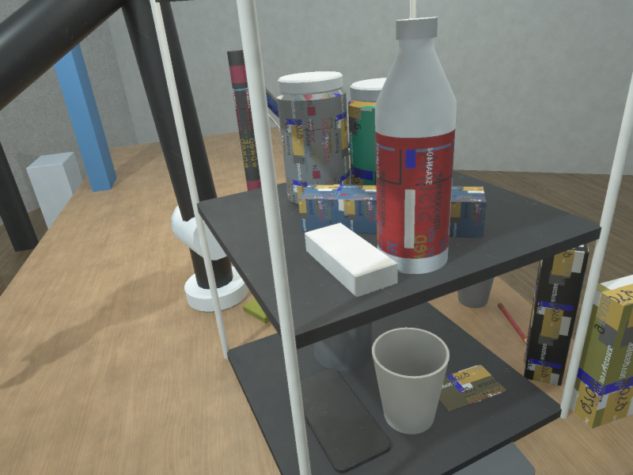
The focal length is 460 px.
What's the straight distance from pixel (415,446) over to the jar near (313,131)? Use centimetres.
~37.3 cm

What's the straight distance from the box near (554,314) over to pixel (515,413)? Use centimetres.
~12.9 cm

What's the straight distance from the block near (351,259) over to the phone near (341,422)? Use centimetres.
~26.4 cm

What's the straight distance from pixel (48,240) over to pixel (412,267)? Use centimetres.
~107.8 cm

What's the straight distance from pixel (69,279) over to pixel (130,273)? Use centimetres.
~12.7 cm

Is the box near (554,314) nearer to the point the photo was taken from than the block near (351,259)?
no

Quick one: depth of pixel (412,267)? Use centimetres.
~39.3 cm

